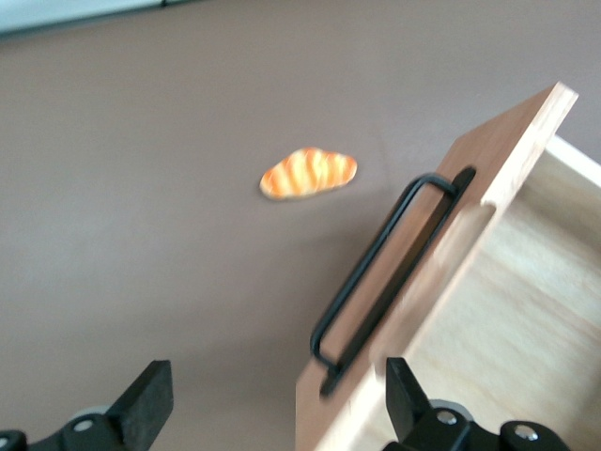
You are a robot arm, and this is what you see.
<question>How wide does the small orange toy bread roll located at x=310, y=171 measure in millimeters?</question>
<answer>about 65 mm</answer>
<question>Please compare the small orange toy bread roll located at x=310, y=171 and the handle located at x=454, y=188 and say which is nearer to the camera.</question>
<answer>the handle</answer>
<question>longest dimension the small orange toy bread roll located at x=310, y=171
Answer in millimeters.</question>
<answer>about 132 mm</answer>
